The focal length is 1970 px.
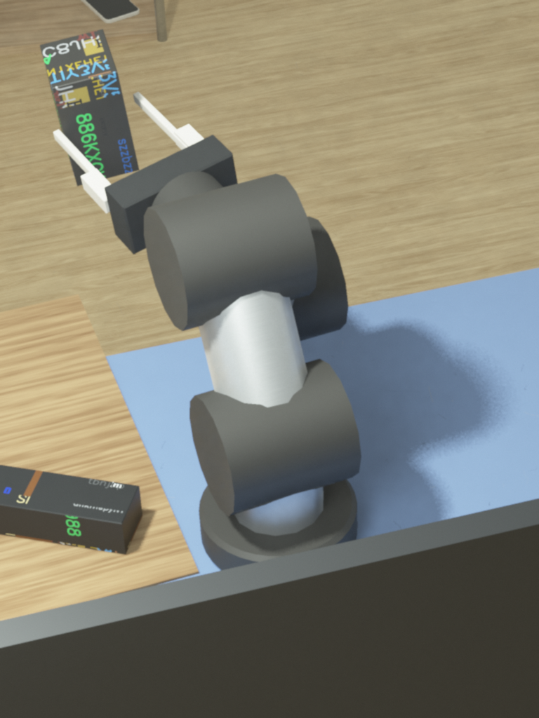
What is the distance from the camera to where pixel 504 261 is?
2.96 m

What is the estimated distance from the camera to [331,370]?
5.182 feet

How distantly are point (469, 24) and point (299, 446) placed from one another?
6.852 feet

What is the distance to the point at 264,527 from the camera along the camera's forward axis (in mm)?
1609

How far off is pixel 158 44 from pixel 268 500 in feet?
6.71

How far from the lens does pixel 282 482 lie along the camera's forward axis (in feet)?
5.11

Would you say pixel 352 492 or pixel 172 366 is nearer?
pixel 352 492

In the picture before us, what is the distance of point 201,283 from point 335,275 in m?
0.17

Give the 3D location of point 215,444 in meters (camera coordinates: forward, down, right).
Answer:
(1.558, 0.068, -0.043)

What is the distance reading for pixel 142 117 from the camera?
331.0 cm

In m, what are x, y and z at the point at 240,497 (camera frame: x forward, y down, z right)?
(1.549, 0.109, -0.023)

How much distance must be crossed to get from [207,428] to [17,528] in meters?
0.21

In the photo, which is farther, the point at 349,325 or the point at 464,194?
the point at 464,194

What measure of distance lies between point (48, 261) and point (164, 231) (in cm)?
150.9

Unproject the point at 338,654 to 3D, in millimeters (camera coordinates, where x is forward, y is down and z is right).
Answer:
(1155, 174, 41)

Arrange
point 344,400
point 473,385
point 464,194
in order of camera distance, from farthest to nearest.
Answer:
1. point 464,194
2. point 473,385
3. point 344,400

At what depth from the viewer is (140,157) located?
3.22 m

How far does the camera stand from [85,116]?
1.85m

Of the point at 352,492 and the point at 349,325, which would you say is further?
the point at 349,325

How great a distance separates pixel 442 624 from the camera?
1.16m

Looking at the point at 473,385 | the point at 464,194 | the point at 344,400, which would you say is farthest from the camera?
the point at 464,194

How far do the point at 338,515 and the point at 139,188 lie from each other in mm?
351

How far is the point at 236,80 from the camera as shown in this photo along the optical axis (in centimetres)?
338.7
